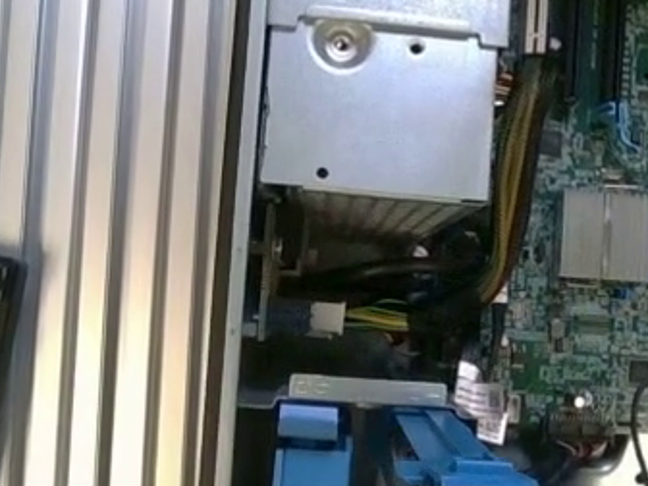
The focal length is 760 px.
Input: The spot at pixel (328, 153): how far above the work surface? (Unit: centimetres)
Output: around 16.9 cm
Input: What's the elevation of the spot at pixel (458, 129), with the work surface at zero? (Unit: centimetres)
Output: around 17.0 cm
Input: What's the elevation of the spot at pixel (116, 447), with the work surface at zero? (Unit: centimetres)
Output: around 0.0 cm
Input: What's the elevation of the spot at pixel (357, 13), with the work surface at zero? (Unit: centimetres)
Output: around 17.1 cm
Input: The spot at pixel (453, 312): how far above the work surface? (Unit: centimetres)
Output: around 9.5 cm
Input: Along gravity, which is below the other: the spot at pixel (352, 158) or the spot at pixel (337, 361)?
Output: the spot at pixel (337, 361)
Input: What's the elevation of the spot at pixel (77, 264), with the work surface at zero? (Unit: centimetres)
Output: around 0.0 cm
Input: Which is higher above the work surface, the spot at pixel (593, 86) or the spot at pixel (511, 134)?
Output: the spot at pixel (511, 134)
